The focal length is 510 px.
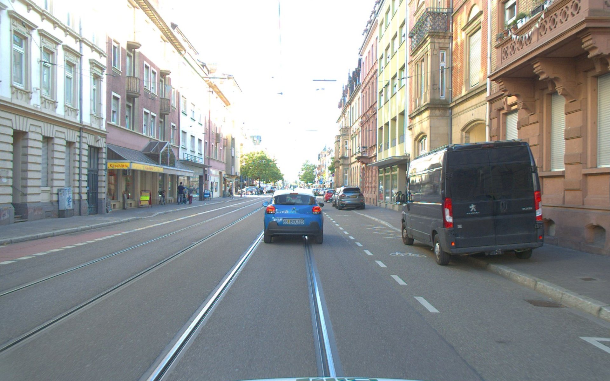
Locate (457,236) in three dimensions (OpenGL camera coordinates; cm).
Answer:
(301, -95, -1043)

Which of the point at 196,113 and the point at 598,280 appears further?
the point at 196,113

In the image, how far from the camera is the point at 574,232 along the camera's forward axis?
1256 centimetres

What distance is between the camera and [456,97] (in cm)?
2283

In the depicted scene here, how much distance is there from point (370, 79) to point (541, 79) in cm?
3661

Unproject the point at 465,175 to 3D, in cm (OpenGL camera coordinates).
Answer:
(321, 24, -1056)

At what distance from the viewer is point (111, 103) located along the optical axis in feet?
99.0

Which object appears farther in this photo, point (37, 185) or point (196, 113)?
point (196, 113)

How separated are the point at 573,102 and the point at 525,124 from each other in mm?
2700

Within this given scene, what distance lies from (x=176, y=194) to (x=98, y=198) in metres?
17.9

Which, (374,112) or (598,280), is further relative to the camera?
(374,112)

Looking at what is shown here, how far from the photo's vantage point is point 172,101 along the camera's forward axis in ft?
146

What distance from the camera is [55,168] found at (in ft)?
76.2

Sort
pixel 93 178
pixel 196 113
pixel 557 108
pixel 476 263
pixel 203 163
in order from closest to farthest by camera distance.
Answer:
pixel 476 263 → pixel 557 108 → pixel 93 178 → pixel 196 113 → pixel 203 163

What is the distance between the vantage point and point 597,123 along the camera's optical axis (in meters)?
12.2

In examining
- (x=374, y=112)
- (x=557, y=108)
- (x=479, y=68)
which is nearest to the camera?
(x=557, y=108)

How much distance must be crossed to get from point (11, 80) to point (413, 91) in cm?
1822

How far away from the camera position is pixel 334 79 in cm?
3575

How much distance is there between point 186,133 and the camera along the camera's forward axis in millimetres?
50645

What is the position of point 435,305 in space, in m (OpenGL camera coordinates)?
(1.69, -1.53, -6.93)

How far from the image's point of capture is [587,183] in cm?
1230

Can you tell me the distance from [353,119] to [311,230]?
52607 mm

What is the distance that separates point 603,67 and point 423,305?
7963 millimetres
